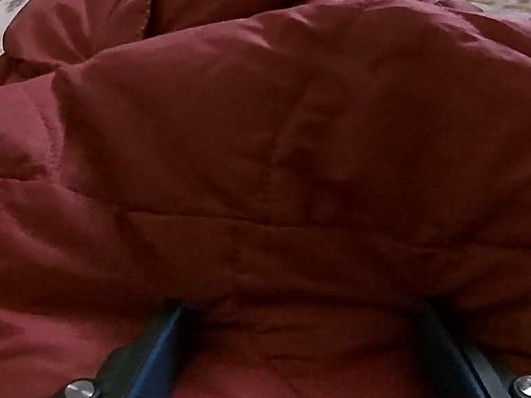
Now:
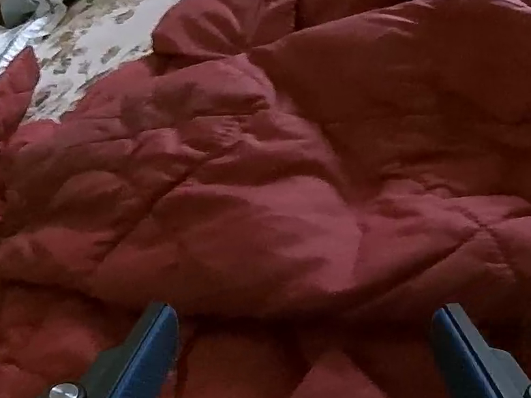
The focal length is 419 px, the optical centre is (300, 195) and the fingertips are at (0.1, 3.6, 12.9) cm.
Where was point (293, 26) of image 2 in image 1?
[142, 31]
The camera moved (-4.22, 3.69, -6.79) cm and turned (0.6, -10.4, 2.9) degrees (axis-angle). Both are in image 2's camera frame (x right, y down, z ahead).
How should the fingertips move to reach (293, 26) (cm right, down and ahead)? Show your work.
In image 1: (142, 31)
Lens distortion: too large to triangulate
Depth ≈ 27.2 cm
Right of the camera ≈ -0.5 cm
Down from the camera ≈ -11.6 cm
From the fingertips = (right, down, depth) - fingertips = (-0.5, -11.6, 27.2) - (0.1, 3.6, 12.9) = (-0.6, -15.2, 14.3) cm
Between the fingers? no
